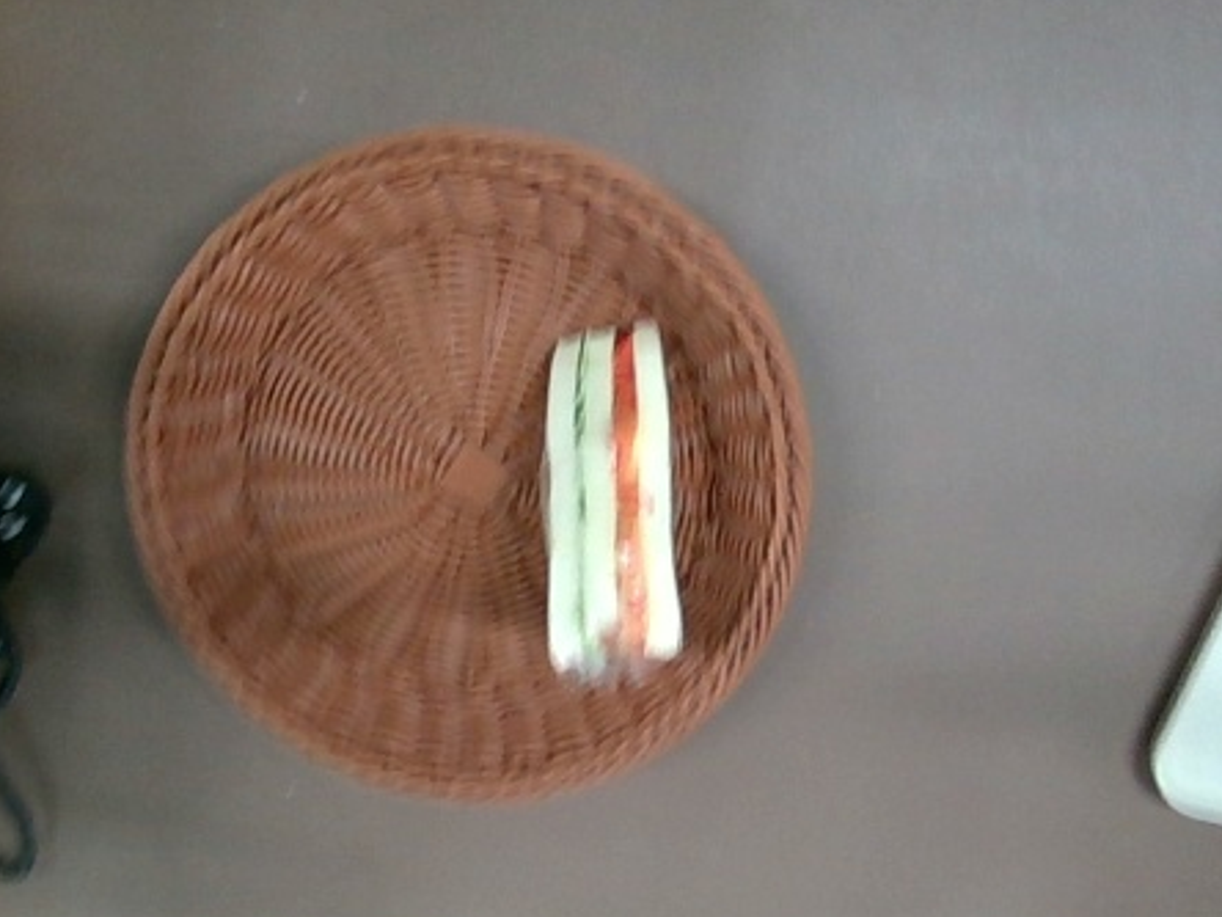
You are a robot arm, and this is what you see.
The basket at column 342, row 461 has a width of 28.9 centimeters.
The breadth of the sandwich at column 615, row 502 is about 4.9 centimeters.
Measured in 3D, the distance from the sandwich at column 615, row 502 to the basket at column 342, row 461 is 14.5 centimeters.
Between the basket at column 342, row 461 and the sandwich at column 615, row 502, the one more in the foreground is the sandwich.
